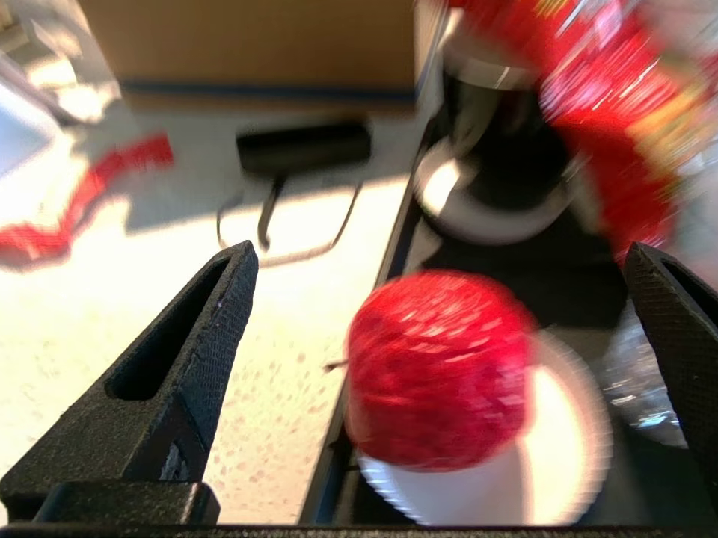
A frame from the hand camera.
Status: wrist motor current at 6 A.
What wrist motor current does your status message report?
The reported wrist motor current is 6 A.
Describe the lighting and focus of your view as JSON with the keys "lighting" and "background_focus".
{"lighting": "bright patches with strong shadows", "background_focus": "blurry"}
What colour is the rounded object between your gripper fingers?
It is red.
Tell me which of the spot at (x=111, y=314) and the spot at (x=612, y=111) is more distant from the lens.
The spot at (x=111, y=314)
Please tell me the depth of the spot at (x=559, y=462) as seen from the camera. Use meters.
0.210 metres
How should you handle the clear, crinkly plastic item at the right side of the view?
Grip it gently, since thin plastic can crush or deform easily.
